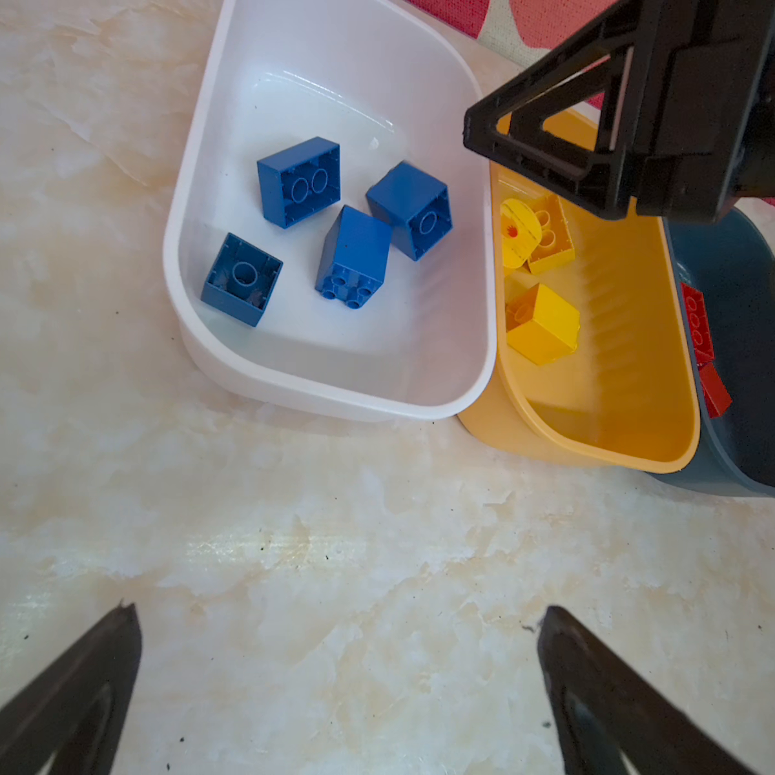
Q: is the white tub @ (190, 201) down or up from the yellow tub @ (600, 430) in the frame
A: up
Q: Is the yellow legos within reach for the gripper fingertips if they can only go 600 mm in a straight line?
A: yes
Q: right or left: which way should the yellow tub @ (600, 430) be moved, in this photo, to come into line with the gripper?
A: left
